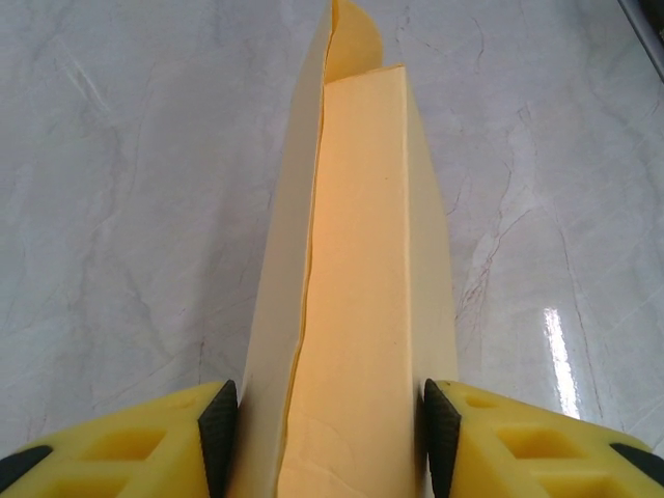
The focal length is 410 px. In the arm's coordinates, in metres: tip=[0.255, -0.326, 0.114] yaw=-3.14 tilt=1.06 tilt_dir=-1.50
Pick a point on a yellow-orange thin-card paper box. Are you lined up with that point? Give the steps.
Yellow-orange thin-card paper box: at (354, 319)
Where the gripper would land if it went straight down: (329, 404)
Gap right in the image: about 0.008 m
Gap up in the image: about 0.015 m
Image right, in the arm's axes = (cos(yaw), sin(yaw)) = (cos(-3.14), sin(-3.14)) = (-1.000, -0.002)
Image up, in the arm's axes = (-sin(yaw), cos(yaw)) = (0.002, -1.000)
Move = gap right * image right + gap up * image up = 0.008 * (-1.000, -0.002) + 0.015 * (0.002, -1.000) = (-0.008, -0.015) m
New position = tip + move = (0.255, -0.326) + (-0.008, -0.015) = (0.247, -0.341) m
Distance to move = sqrt((-0.008)^2 + (-0.015)^2) = 0.017 m
Lined up (within 0.02 m)? 0.017 < 0.02, so yes
